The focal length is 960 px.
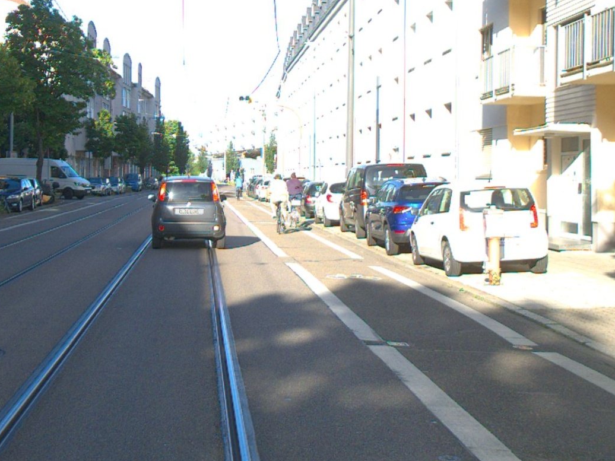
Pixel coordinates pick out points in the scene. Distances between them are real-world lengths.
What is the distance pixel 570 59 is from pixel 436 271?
5.58 metres

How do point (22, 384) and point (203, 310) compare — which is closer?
point (22, 384)

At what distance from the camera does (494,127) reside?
86.4ft

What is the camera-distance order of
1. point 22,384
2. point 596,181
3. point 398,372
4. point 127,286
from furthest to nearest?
point 596,181 → point 127,286 → point 398,372 → point 22,384

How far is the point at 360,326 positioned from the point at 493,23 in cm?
1782

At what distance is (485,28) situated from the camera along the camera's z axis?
2775 cm

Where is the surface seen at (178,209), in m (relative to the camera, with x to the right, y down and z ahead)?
(-2.67, -0.42, 19.73)

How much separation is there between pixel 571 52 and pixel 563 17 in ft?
8.44

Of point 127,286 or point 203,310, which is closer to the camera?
point 203,310

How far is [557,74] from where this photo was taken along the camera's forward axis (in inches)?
854

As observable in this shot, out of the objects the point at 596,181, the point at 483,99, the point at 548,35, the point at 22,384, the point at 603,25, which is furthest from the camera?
the point at 483,99

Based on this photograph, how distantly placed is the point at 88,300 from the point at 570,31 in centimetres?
1174

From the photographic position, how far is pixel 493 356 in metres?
8.72

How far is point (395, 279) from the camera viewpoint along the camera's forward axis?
49.3ft

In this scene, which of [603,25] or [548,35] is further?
[548,35]

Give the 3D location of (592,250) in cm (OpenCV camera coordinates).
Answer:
(544, 34, 1911)

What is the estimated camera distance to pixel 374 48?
42992 millimetres

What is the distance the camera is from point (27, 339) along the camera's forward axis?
880cm

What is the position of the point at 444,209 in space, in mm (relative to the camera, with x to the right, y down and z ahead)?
(2287, -337, 16466)

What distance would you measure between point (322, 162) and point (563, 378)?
53.5 meters

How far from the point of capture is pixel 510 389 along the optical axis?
7293 mm

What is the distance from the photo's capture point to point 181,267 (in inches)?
633

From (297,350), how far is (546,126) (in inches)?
513
